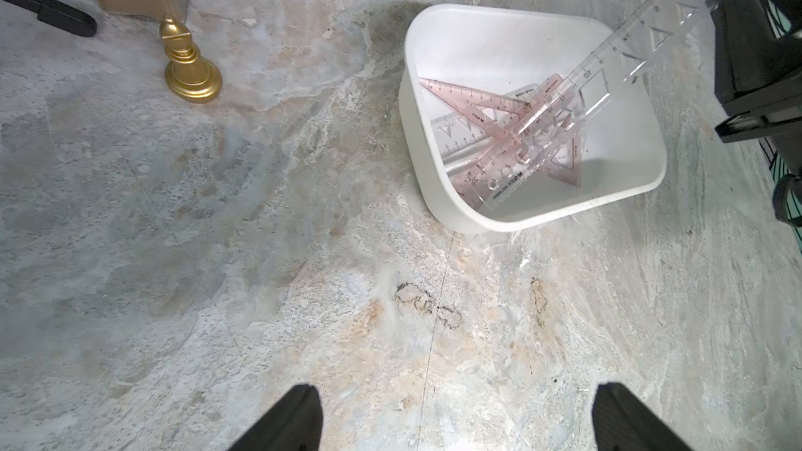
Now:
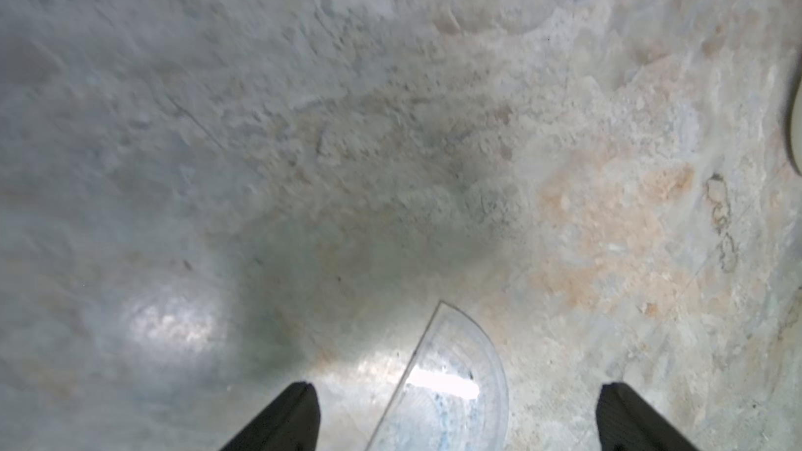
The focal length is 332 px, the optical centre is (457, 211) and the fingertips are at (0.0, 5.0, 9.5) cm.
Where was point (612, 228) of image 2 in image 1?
[335, 384]
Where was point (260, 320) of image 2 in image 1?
out of view
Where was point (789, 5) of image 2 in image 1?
[384, 158]
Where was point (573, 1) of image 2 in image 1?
[209, 298]
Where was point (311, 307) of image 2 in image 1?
out of view
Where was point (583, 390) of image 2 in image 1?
out of view
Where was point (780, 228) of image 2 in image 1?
[482, 267]
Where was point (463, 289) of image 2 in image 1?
out of view
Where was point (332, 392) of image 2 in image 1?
out of view
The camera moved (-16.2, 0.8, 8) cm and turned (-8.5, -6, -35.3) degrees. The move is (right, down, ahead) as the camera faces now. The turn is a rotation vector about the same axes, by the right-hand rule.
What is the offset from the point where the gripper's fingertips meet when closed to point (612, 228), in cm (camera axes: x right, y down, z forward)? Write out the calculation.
Match in image 1: (335, 384)
Lens distortion: small
With the camera's turn undone = (335, 384) rotated by (8.5, 6, 35.3) degrees = (320, 241)
Disparity in x = 320 − 612 = -292 px
Pixels from centre = 320 − 457 = -137 px
Depth = (focal length × move right − pixels from centre × move ahead) ÷ disparity = (332 × (-16.2) − (-137) × 8) ÷ (-292) = (-5378.4 − (-1096)) ÷ (-292) = -4282.4 ÷ (-292) = 14.7 cm
Right of the camera = (x − centre x) × depth ÷ focal length = (612 − 457) × 14.7 ÷ 332 = 6.9 cm
Down from the camera = (y − centre y) × depth ÷ focal length = (228 − 211) × 14.7 ÷ 332 = 0.8 cm
From the fingertips = (right, down, depth) − fingertips = (6.9, 0.8, 14.7) − (0.0, 5.0, 9.5) = (6.9, -4.2, 5.2) cm
Would the fingertips close on that exact spot? no
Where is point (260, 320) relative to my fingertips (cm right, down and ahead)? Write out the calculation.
Match in image 1: out of view, so can't triangulate
Depth by eye ≈ 10.4 cm
Right of the camera ≈ -6.2 cm
Down from the camera ≈ 3.2 cm
From the fingertips = (right, down, depth) − fingertips = (-6.2, 3.2, 10.4) − (0.0, 5.0, 9.5) = (-6.2, -1.8, 0.9) cm
Would the fingertips close on that exact spot? no
